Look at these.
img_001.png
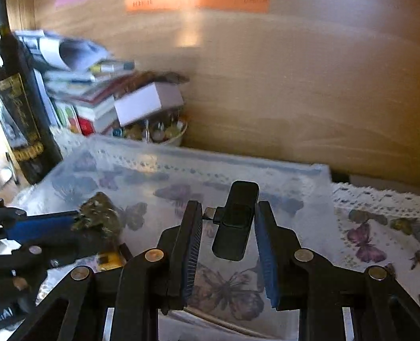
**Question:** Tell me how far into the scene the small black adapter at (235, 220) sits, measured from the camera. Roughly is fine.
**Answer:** The small black adapter at (235, 220) sits 12 centimeters from the camera.

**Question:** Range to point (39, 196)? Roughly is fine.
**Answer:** The estimated depth of point (39, 196) from the camera is 28 centimeters.

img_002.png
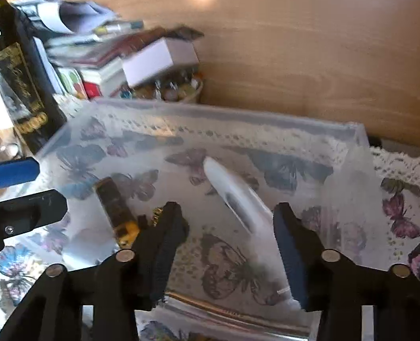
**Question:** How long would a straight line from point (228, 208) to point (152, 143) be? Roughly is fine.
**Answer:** Measured in 3D, the distance from point (228, 208) to point (152, 143) is 13 centimeters.

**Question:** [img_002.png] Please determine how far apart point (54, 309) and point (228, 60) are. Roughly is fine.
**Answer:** In the real scene, point (54, 309) and point (228, 60) are separated by 32 centimeters, point to point.

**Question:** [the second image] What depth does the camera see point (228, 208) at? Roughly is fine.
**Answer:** The depth of point (228, 208) is 22 centimeters.

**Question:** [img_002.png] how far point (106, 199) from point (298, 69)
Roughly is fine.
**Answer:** Point (298, 69) lies at a distance from point (106, 199) of about 26 centimeters.

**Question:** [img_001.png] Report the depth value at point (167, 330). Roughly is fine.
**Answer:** The distance from the camera to point (167, 330) is 17 centimeters.

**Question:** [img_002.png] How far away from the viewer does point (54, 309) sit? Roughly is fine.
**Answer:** Along the camera's viewing axis, point (54, 309) is 5 centimeters out.

